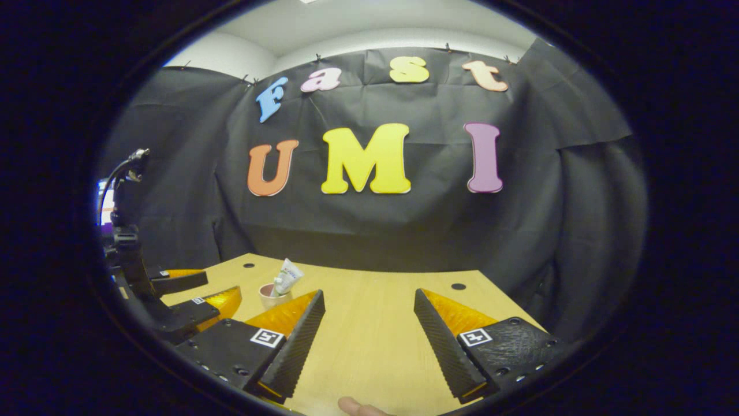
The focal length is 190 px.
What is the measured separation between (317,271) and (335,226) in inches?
8.61

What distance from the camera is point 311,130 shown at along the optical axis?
0.732 meters

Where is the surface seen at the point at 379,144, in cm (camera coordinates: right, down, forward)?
(2.9, -30.3, 67.6)

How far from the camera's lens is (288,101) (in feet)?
2.520

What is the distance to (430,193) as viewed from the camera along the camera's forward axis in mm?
629

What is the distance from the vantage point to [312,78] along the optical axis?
740 mm

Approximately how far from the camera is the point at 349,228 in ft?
2.277

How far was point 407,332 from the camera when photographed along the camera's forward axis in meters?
0.343

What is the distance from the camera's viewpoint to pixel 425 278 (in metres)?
0.637

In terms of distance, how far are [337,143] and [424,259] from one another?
2.056 feet

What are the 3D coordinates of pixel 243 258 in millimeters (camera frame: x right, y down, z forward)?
(-608, 245, 704)

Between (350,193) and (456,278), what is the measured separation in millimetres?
545

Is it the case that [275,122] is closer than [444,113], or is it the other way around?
[444,113]

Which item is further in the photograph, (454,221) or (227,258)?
(227,258)

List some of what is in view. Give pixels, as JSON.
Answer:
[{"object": "cup", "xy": [270, 294]}]

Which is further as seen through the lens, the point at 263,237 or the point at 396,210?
the point at 263,237

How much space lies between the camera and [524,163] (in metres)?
0.524

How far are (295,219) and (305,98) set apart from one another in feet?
2.297
